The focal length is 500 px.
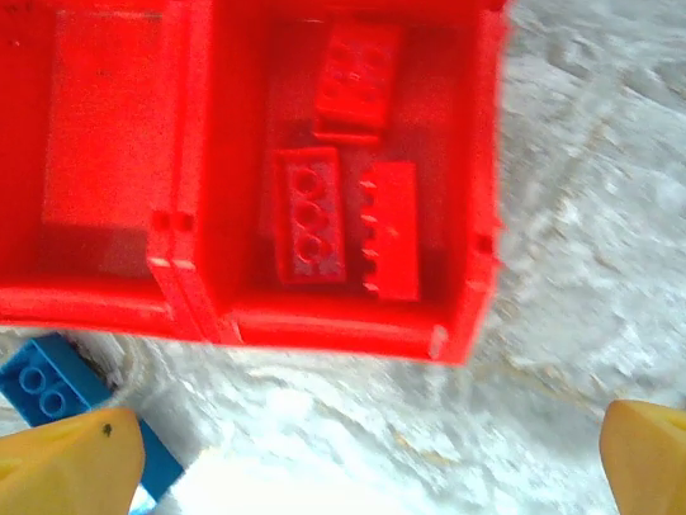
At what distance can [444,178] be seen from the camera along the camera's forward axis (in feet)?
0.826

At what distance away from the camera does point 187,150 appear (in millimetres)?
187

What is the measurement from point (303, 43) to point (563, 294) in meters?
0.188

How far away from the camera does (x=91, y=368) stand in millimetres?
281

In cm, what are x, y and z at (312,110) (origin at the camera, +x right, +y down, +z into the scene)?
(-1.6, -7.7, 25.8)

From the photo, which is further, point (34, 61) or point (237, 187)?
point (34, 61)

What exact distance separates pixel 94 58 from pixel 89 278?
12.0 centimetres

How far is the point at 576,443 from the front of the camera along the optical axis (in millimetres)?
252

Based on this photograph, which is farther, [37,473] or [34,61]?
[34,61]

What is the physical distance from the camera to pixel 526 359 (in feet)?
0.832

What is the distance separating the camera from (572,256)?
0.249 metres

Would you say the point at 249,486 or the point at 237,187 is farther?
the point at 249,486

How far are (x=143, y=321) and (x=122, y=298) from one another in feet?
0.047

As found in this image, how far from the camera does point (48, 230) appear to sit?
0.277 metres

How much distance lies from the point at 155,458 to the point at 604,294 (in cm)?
24.8

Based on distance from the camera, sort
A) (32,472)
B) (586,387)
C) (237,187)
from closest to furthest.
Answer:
(32,472) → (237,187) → (586,387)

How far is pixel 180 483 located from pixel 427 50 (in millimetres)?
268

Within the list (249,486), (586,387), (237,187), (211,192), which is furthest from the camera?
(249,486)

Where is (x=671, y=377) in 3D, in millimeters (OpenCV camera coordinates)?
(168, 61, 245)

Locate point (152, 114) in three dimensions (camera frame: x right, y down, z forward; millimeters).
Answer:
(-102, -77, 269)

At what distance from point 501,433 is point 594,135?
162 millimetres

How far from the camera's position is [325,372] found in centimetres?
26.6

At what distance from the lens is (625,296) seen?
247 millimetres
